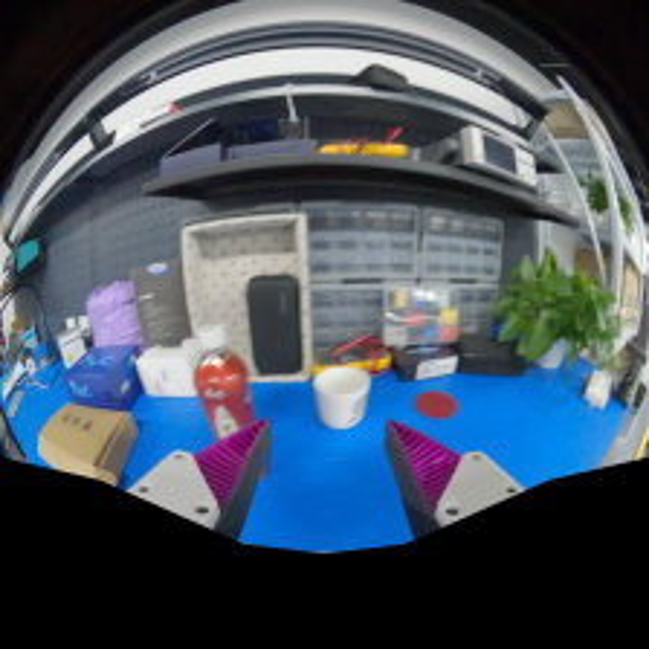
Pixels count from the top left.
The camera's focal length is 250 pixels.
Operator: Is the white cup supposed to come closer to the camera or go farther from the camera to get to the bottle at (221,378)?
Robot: closer
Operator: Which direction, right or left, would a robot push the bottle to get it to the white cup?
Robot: right
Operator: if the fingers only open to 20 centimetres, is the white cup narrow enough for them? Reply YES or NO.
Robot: YES
